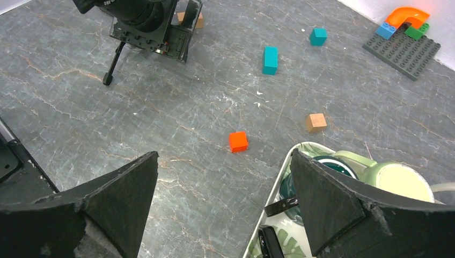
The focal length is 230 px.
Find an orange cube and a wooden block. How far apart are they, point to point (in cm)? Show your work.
Orange cube: pixel (237, 137), depth ~ 37.4 cm
Wooden block: pixel (316, 123), depth ~ 39.3 cm
Difference in the image plane ~ 13.7 cm
Depth difference = 39.3 - 37.4 = 1.9 cm
Distance = sqrt(difference in the image plane**2 + depth difference**2) = sqrt(13.7**2 + 1.9**2) = 13.8 cm
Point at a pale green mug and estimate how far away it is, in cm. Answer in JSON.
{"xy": [389, 176], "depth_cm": 29.1}
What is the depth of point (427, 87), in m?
0.474
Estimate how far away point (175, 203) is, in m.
0.350
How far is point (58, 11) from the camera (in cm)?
49.1
